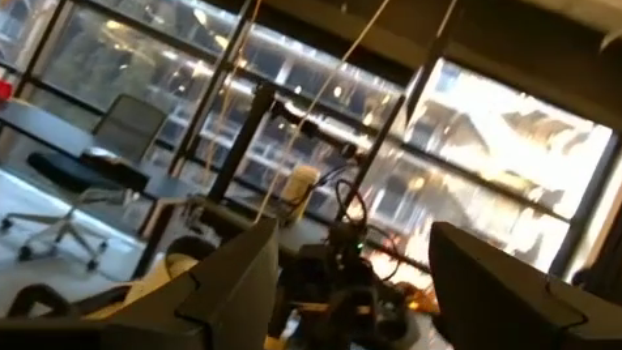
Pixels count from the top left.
Ranking the spot at pixel (132, 214) and the spot at pixel (408, 340) by depth, the farther comes out as the spot at pixel (132, 214).
Relative to the camera, the spot at pixel (122, 31) sits at a depth of 364 centimeters.
The spot at pixel (413, 38) is farther from the camera than the spot at pixel (620, 255) by 272 centimeters.
In camera coordinates, the spot at pixel (90, 122) has a depth of 366 centimeters.
The vector from the spot at pixel (620, 255) to the spot at pixel (413, 38) has a length of 300 centimeters.
